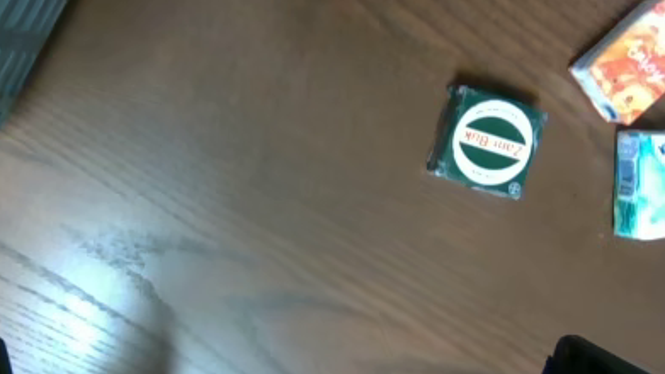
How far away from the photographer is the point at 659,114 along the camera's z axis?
0.427 m

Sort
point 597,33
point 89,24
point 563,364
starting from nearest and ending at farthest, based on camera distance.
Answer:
point 563,364 < point 89,24 < point 597,33

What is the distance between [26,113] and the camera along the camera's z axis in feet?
1.124

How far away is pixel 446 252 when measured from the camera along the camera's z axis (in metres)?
0.411

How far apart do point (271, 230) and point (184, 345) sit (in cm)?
10.3

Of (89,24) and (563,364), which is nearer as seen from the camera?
(563,364)

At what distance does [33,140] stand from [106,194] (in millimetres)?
60

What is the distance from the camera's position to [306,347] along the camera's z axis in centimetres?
40.2

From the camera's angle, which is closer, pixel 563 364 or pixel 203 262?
pixel 563 364

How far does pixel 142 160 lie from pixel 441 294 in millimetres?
234

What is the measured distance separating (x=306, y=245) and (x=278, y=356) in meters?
0.084

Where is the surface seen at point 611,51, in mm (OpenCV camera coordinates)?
(183, -90, 383)

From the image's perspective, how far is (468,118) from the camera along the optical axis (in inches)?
14.71

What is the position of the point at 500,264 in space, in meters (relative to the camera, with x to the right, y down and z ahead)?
(0.122, 0.056, 0.421)

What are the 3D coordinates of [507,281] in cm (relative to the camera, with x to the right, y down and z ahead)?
(12.7, 6.9, 42.4)

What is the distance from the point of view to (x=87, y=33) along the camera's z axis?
34.3cm

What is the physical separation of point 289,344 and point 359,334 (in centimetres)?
5.1

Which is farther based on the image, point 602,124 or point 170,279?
point 602,124

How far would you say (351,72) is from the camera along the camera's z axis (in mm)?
380

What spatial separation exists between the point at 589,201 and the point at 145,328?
33.4 cm

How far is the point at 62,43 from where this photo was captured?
13.45 inches

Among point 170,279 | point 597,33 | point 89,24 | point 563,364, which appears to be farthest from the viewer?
point 597,33

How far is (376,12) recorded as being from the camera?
377 millimetres
